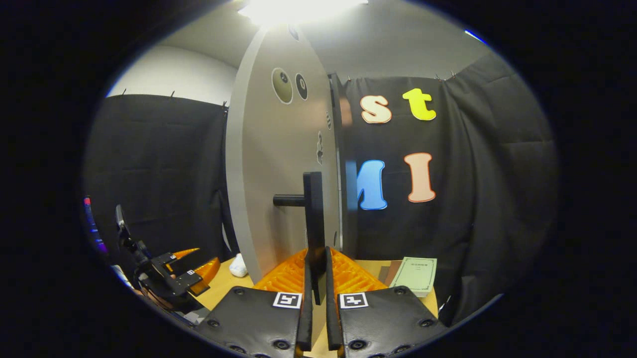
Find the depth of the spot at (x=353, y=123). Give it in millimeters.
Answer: approximately 888 millimetres
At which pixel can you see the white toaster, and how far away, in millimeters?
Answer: I can't see the white toaster here.
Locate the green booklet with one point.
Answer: (x=416, y=275)
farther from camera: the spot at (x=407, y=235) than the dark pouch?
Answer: I don't see the dark pouch anywhere in the frame.
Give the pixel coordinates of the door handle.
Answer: (x=313, y=219)
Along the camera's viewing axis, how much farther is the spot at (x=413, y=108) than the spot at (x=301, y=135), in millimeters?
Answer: approximately 571 millimetres
